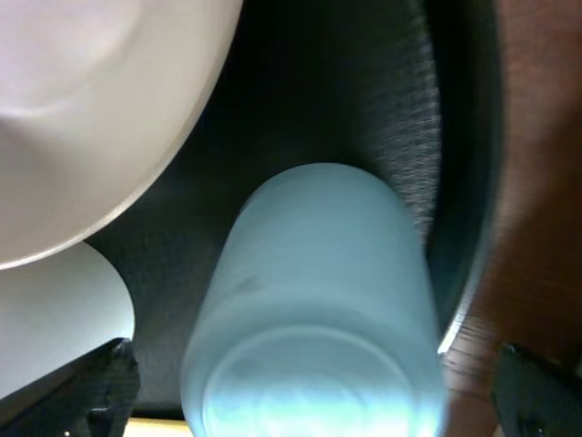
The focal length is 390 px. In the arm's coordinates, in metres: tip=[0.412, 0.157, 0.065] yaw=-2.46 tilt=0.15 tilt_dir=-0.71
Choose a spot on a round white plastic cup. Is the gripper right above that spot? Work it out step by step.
Round white plastic cup: at (311, 359)
Where the gripper would land: (313, 361)
Error right in the picture ≈ 0.000 m
Error up in the picture ≈ 0.013 m
Picture right, in the arm's axes = (cos(yaw), sin(yaw)) = (cos(-2.46), sin(-2.46)) = (-0.777, -0.630)
Picture up, in the arm's axes = (-sin(yaw), cos(yaw)) = (0.630, -0.777)
Move = error right × picture right + error up × picture up = 0.000 × (-0.777, -0.630) + 0.013 × (0.630, -0.777) = (0.008, -0.010) m
Target = tip + move = (0.412, 0.157) + (0.008, -0.010) = (0.420, 0.147) m
Distance to move = √(0.008² + (-0.010)²) = 0.013 m
Lined up (within 0.02 m)? 0.013 < 0.02, so yes
